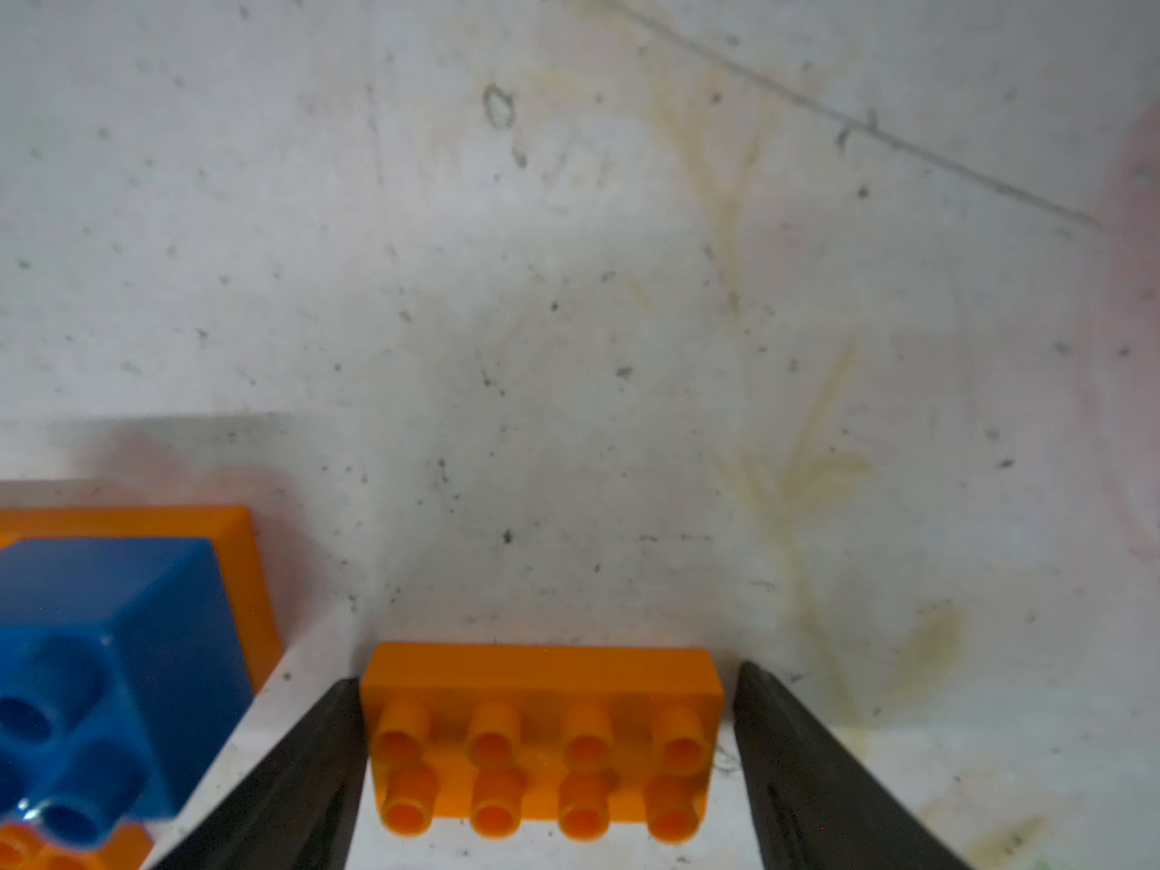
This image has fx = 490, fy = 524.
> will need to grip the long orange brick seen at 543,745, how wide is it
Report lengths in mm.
Around 31 millimeters.
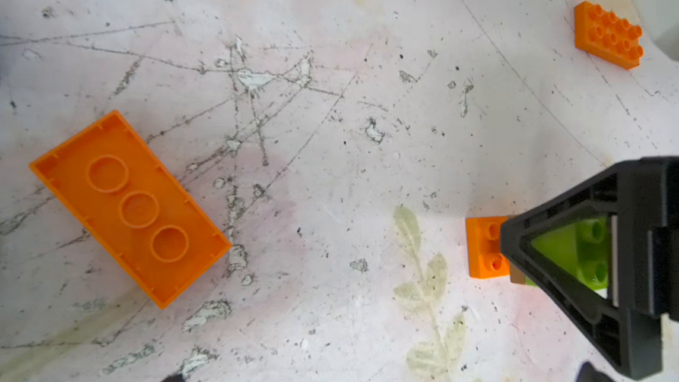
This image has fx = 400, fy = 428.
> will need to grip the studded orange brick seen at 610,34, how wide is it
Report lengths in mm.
Around 33 millimeters.
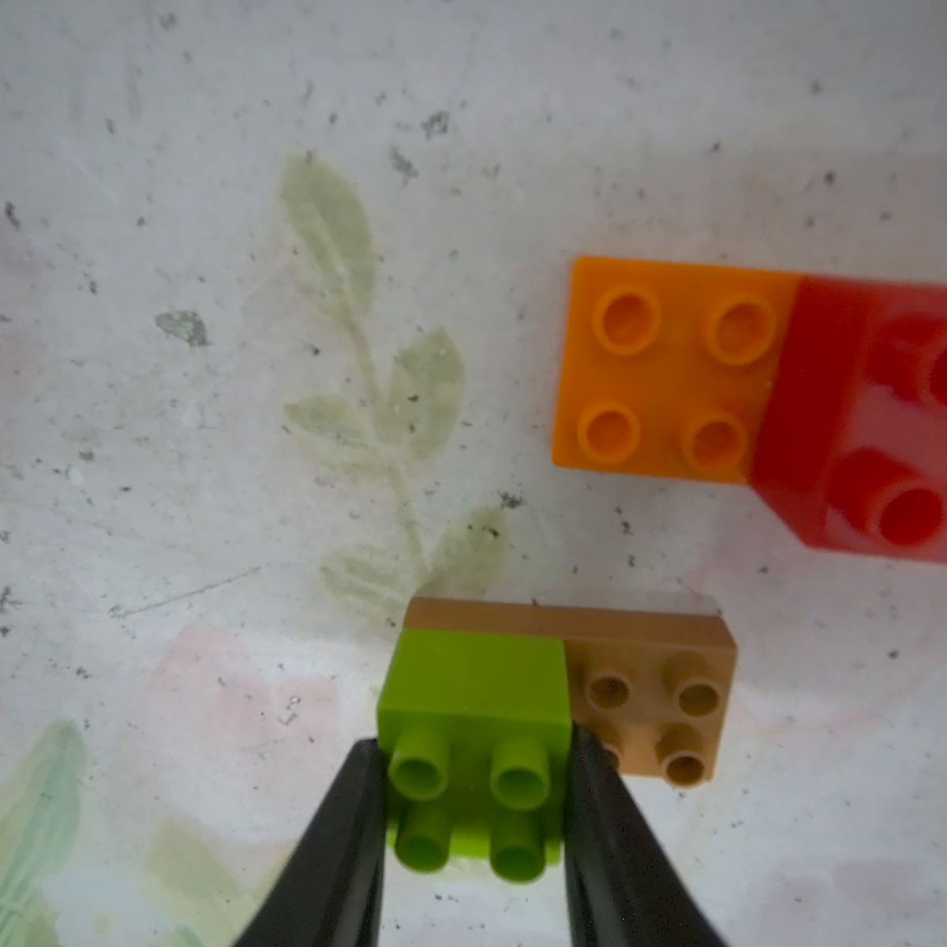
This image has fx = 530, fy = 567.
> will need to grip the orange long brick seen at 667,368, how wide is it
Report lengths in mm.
Around 31 millimeters.
